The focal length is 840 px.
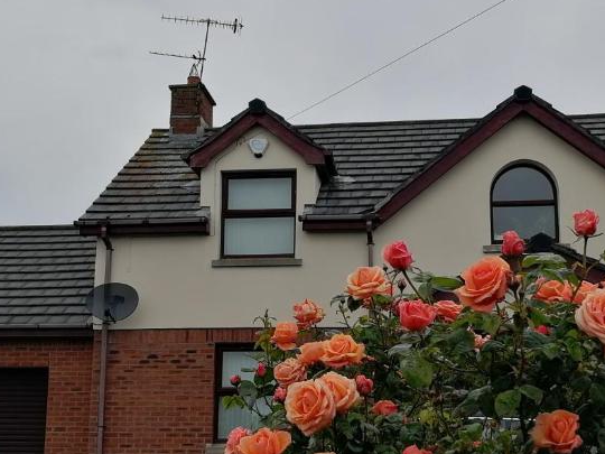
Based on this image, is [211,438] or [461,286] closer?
[461,286]

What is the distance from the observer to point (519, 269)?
273 centimetres

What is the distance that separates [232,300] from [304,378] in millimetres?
10483

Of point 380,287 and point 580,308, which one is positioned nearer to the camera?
point 580,308

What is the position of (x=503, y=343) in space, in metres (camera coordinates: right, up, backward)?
(0.60, -0.35, -2.48)

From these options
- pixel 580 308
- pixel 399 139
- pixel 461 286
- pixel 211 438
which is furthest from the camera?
pixel 399 139

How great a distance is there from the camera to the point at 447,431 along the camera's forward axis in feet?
9.57

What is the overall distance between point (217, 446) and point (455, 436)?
33.5ft

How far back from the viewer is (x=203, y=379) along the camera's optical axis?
12939 millimetres

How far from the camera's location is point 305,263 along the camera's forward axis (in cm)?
1336

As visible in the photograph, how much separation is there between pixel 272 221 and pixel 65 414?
15.0 ft

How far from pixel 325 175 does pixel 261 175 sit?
109 cm

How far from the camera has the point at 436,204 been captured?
13.4 meters

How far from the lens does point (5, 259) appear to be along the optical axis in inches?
622

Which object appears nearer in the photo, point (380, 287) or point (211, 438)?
point (380, 287)

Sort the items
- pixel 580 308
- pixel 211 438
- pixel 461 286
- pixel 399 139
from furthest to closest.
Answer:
pixel 399 139
pixel 211 438
pixel 461 286
pixel 580 308

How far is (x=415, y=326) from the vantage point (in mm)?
2690

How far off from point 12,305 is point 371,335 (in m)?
12.5

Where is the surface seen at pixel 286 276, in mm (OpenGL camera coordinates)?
(-257, -790, -13342)

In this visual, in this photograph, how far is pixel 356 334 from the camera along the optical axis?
3013 mm

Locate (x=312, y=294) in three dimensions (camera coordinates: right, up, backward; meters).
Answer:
(0.15, -1.07, -13.29)

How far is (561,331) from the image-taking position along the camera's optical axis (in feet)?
8.11

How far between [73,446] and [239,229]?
4372mm
